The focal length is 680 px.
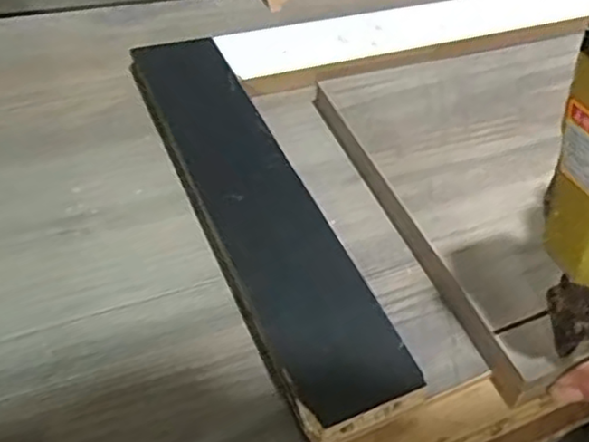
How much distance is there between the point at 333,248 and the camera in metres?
0.337

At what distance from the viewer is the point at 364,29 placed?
0.486 metres

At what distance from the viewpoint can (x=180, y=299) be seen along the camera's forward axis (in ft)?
1.101

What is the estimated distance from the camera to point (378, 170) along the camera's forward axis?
0.380 meters

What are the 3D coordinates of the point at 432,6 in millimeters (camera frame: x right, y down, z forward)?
(109, -169, 519)

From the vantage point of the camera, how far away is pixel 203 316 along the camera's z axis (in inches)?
12.94

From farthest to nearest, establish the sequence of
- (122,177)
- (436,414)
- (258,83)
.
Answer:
(258,83)
(122,177)
(436,414)

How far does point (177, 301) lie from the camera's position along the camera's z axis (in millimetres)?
335

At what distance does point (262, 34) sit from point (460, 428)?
11.58 inches

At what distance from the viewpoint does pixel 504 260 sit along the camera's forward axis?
335 mm

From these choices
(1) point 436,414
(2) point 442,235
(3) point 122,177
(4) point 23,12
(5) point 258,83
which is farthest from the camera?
(4) point 23,12

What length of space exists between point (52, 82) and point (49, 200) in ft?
0.347

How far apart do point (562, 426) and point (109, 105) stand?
1.030 feet

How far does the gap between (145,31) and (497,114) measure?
255 millimetres

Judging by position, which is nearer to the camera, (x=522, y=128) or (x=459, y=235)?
(x=459, y=235)

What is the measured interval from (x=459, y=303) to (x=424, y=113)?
0.139 m

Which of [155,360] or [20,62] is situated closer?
[155,360]

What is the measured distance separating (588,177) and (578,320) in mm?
73

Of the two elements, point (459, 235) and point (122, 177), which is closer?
point (459, 235)

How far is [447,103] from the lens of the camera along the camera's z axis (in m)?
0.423

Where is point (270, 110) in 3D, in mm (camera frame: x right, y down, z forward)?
(-15, -71, 443)

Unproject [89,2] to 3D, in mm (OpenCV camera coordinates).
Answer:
(-146, -157, 504)

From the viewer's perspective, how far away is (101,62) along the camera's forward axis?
18.33 inches
